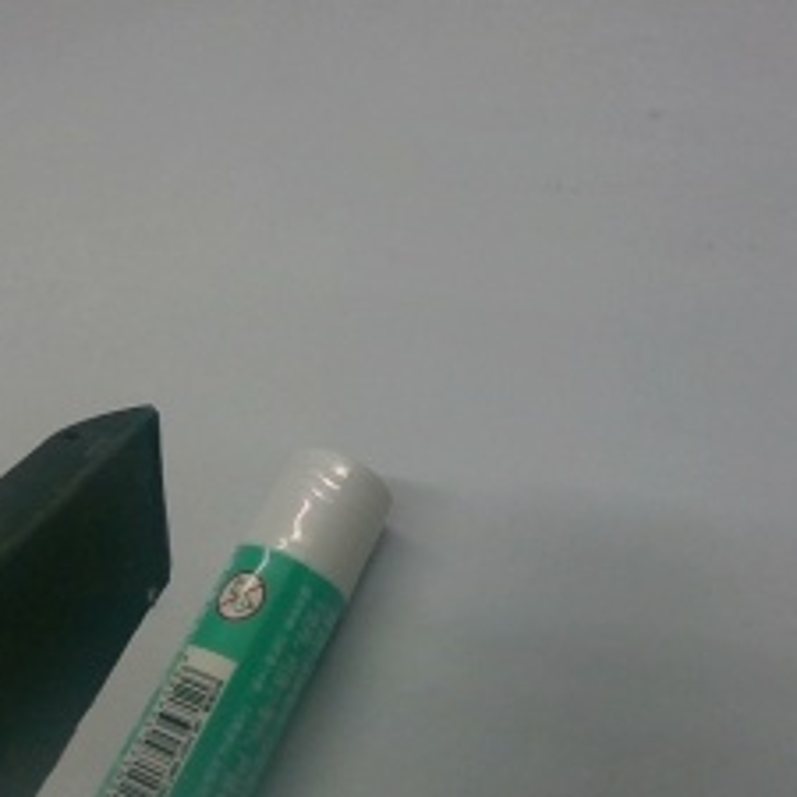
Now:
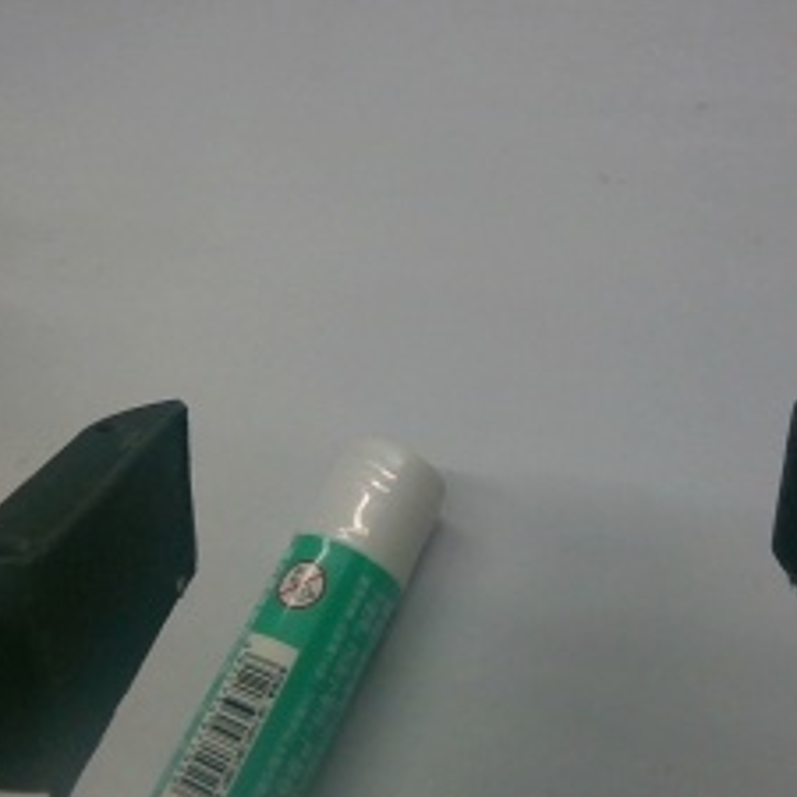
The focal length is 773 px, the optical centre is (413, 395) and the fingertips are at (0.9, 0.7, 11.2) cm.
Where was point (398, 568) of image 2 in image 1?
[341, 578]
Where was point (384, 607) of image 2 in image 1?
[326, 618]
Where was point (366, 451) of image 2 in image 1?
[310, 461]
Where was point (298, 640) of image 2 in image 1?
[236, 652]
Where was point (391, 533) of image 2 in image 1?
[333, 542]
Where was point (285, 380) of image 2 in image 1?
[236, 391]
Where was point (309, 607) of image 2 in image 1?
[249, 618]
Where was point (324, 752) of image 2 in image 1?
[263, 766]
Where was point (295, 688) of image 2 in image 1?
[232, 702]
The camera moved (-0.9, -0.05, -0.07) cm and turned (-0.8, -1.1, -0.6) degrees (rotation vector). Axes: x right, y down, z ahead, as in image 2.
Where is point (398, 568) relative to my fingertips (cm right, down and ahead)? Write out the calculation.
Match in image 1: (341, 578)
Lens distortion: small
With the camera's turn undone = (341, 578) rotated by (0.8, 1.1, 0.6) degrees = (354, 566)
Parallax in x = 354 - 398 = -44 px
Pixels from centre = 354 - 413 = -59 px
Depth = (focal length * move right - pixels from centre * move ahead) / parallax = (773 * (-0.9) - (-59) * (-0.07)) / (-44) = (-695.7 - 4.13) / (-44) = -699.83 / (-44) = 15.9 cm
Right of the camera = (x - centre x) * depth / focal length = (398 - 413) * 15.9 / 773 = -0.3 cm
Down from the camera = (y - centre y) * depth / focal length = (568 - 395) * 15.9 / 773 = 3.6 cm
Offset = (right, down, depth) - fingertips = (-0.3, 3.6, 15.9) - (0.9, 0.7, 11.2) = (-1.2, 2.9, 4.7) cm
Would closing now pinch that exact spot? no
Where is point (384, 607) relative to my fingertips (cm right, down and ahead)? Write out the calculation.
Match in image 1: (326, 618)
Lens distortion: small
With the camera's turn undone = (326, 618) rotated by (0.8, 1.1, 0.6) degrees = (339, 605)
Parallax in x = 339 - 384 = -45 px
Pixels from centre = 339 - 413 = -74 px
Depth = (focal length * move right - pixels from centre * move ahead) / parallax = (773 * (-0.9) - (-74) * (-0.07)) / (-45) = (-695.7 - 5.18) / (-45) = -700.88 / (-45) = 15.6 cm
Right of the camera = (x - centre x) * depth / focal length = (384 - 413) * 15.6 / 773 = -0.6 cm
Down from the camera = (y - centre y) * depth / focal length = (607 - 395) * 15.6 / 773 = 4.3 cm
Offset = (right, down, depth) - fingertips = (-0.6, 4.3, 15.6) - (0.9, 0.7, 11.2) = (-1.5, 3.6, 4.4) cm
Would closing now pinch that exact spot? no
